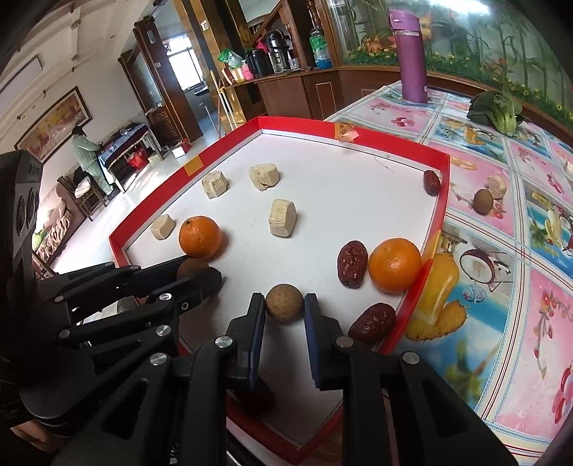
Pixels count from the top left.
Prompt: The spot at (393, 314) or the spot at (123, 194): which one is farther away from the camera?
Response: The spot at (123, 194)

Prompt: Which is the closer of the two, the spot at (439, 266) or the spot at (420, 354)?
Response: The spot at (420, 354)

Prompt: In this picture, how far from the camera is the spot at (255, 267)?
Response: Roughly 15.6 cm

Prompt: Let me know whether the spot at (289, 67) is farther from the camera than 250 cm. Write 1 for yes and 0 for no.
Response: 0

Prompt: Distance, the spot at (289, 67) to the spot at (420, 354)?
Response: Roughly 181.6 cm

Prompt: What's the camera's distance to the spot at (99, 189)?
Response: Roughly 255.1 cm

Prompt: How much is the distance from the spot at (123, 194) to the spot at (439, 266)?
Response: Roughly 370.8 cm

